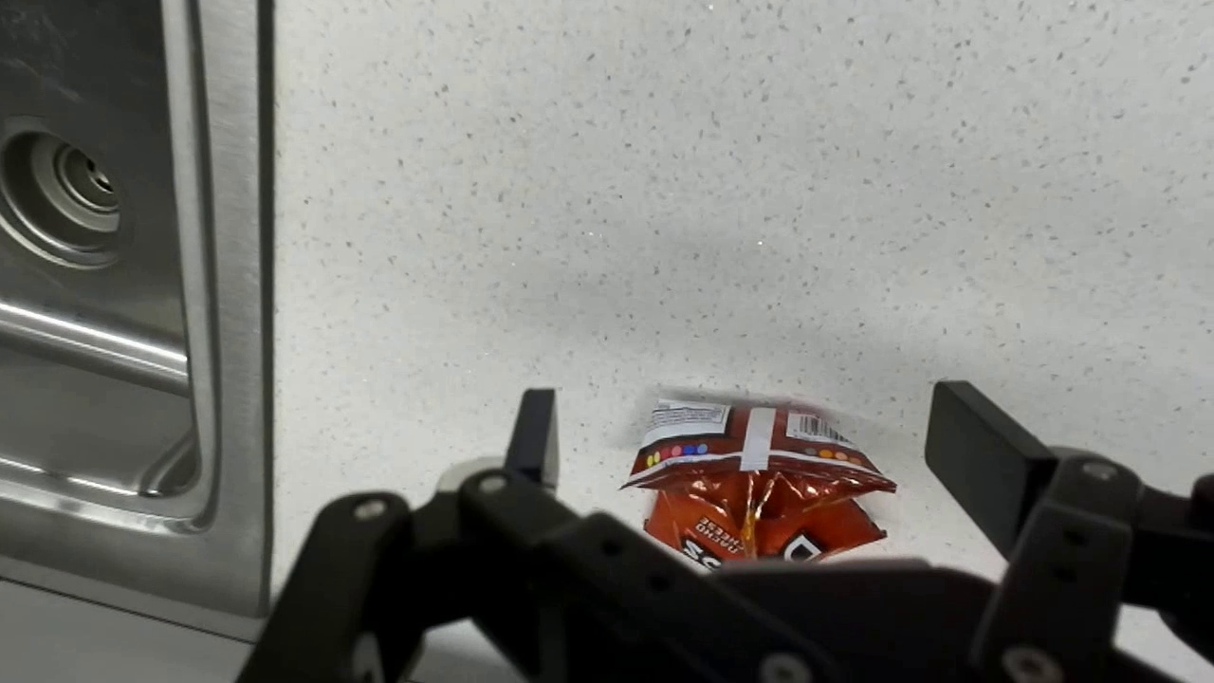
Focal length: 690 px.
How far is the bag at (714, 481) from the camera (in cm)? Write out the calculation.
Real size ≈ 11.2 cm
Edge pixels: (629, 475), (867, 494)
Size in pixels = √((867 - 629)² + (494 - 475)²) = 239 px
Distance = focal length × real size / size in pixels = 690 × 11.2 / 239 = 32.3 cm
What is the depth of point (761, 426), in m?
0.323
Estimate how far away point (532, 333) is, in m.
0.359
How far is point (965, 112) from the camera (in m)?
0.279
